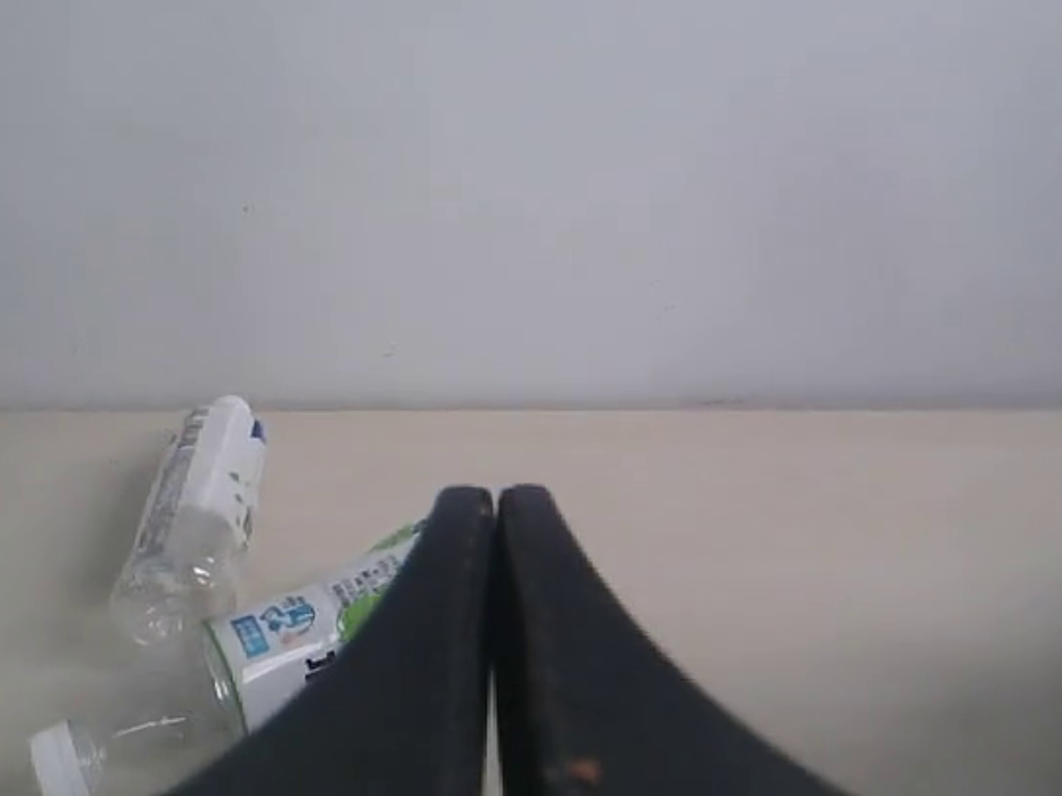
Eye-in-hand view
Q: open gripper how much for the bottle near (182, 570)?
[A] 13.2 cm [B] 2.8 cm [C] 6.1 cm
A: [C]
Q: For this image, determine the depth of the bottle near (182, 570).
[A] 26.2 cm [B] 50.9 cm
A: [B]
